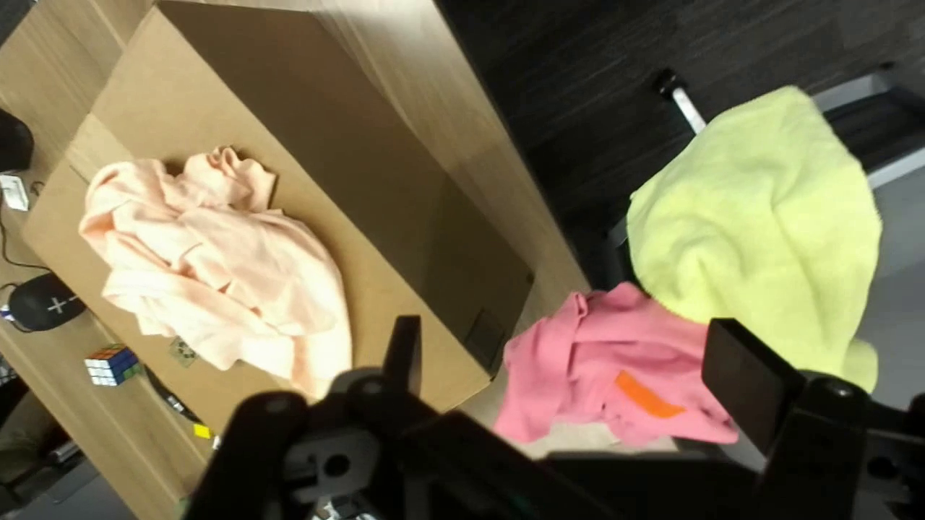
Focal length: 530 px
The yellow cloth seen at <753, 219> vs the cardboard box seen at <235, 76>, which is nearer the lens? The yellow cloth is closer.
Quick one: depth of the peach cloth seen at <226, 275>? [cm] Approximately 46.5 cm.
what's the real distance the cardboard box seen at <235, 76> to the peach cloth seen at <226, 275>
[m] That's roughly 0.185 m.
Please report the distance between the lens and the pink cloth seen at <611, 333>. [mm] 340 mm.
